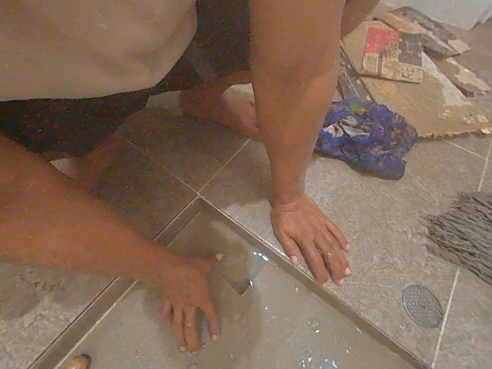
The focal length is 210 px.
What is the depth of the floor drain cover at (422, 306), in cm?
37.4
